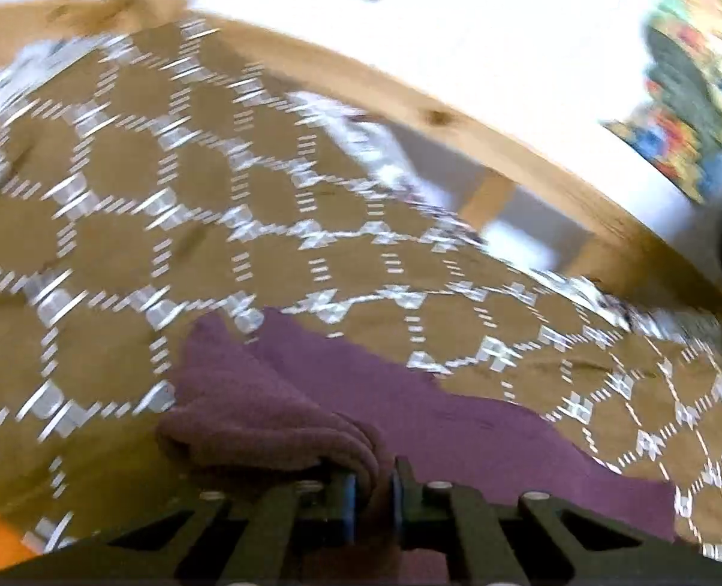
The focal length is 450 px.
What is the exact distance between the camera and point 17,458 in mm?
161

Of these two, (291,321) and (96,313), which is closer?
(96,313)

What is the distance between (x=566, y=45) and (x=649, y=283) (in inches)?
14.80

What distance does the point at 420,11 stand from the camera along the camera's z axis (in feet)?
1.698

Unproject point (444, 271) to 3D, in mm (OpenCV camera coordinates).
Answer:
(82, -22, 433)

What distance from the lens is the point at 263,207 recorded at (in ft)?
1.240

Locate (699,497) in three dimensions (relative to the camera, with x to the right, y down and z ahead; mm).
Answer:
(350, 195, 322)

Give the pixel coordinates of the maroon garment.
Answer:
(273,414)

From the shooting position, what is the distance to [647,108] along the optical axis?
524 millimetres

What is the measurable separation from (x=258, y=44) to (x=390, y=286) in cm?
36.9

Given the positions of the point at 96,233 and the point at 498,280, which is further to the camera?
the point at 498,280

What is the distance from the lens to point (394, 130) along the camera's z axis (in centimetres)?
55.2

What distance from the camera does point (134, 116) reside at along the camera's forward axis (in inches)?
11.76

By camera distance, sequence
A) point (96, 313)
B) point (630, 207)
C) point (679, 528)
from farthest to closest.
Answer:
point (630, 207), point (679, 528), point (96, 313)

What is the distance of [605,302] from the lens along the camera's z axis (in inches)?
21.49

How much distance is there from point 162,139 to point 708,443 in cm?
61.4

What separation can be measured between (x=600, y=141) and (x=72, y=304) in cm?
66.2

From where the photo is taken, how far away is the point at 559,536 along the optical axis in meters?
0.068
